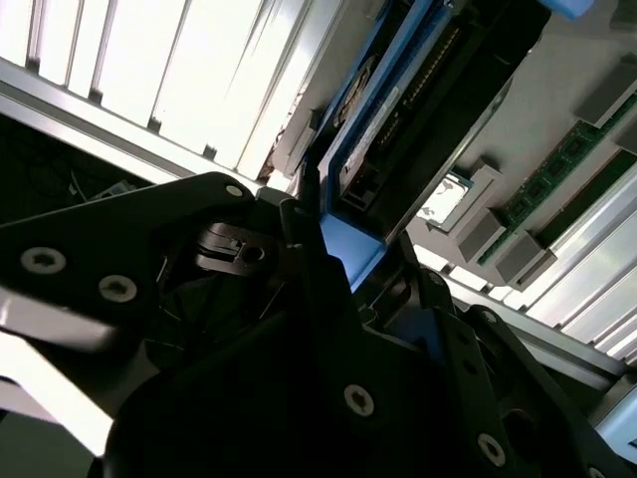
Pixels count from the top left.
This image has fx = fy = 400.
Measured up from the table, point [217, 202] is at 16.8 cm.
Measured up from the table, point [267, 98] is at 0.0 cm.
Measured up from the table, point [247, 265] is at 17.1 cm.
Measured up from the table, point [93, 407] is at 22.2 cm.
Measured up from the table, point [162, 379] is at 21.8 cm.
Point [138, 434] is 22.8 cm above the table.
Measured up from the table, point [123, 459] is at 23.1 cm.
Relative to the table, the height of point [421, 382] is 20.1 cm.
